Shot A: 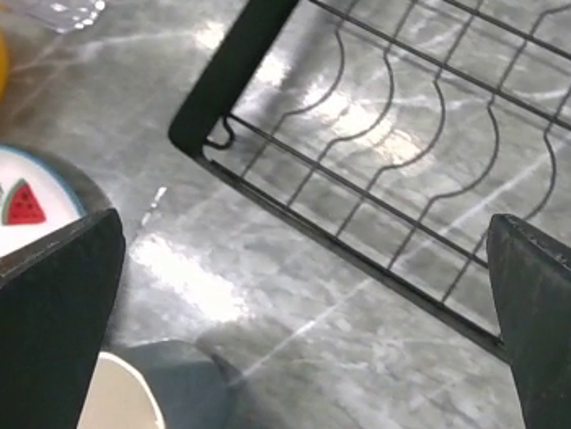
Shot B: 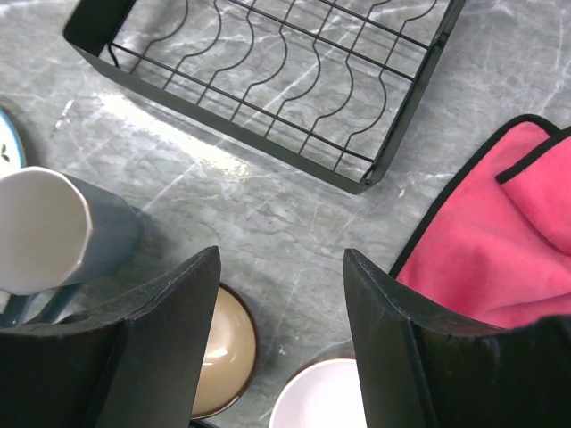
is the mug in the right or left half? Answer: left
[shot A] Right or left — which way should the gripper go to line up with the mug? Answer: left
